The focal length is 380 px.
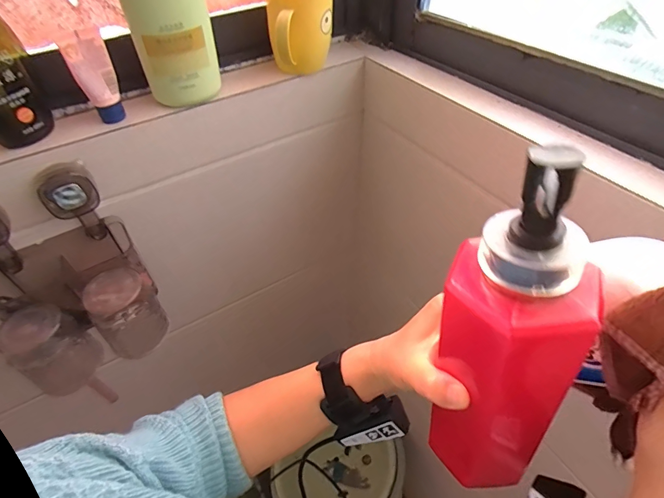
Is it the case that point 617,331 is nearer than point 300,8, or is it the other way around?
point 617,331

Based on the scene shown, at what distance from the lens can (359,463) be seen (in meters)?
1.044

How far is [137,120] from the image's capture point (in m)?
0.446

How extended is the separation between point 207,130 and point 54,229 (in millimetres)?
224

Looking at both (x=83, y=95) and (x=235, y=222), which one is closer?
(x=83, y=95)

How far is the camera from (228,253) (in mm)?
668

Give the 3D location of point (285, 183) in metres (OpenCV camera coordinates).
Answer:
(-0.080, -0.110, 0.639)

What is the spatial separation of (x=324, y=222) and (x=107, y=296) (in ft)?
1.354

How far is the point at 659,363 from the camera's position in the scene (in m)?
0.195

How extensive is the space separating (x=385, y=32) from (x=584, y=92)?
31.8 cm

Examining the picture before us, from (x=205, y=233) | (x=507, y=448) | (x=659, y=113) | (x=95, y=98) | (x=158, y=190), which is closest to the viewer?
(x=507, y=448)

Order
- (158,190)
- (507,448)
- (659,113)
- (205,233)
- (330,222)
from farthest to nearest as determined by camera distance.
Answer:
(330,222) → (205,233) → (158,190) → (659,113) → (507,448)

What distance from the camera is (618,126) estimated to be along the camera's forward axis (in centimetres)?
35.9

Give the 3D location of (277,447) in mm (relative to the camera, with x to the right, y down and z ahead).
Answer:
(-53, 187, 357)

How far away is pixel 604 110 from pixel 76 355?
60.4cm

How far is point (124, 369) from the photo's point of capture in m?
0.653

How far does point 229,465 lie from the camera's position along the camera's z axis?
0.344 m

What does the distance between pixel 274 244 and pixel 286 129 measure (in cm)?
23.2

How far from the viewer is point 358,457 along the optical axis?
1055 mm

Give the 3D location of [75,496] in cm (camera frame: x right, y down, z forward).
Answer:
(-15.0, 14.4, 21.6)

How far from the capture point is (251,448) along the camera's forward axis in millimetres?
351

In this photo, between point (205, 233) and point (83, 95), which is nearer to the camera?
point (83, 95)

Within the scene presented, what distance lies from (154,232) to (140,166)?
115 mm
